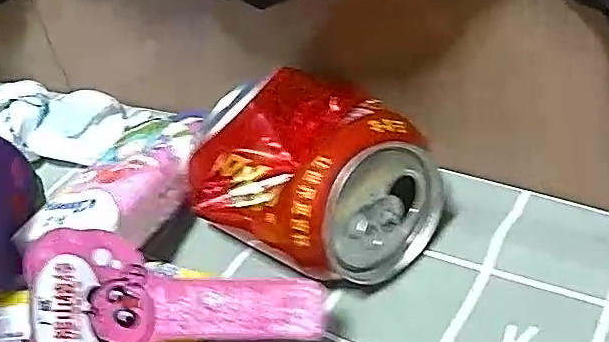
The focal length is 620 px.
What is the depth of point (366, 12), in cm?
23.8
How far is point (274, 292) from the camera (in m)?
0.20
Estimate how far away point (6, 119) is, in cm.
35.7
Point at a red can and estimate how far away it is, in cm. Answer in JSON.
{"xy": [304, 168], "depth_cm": 21.1}
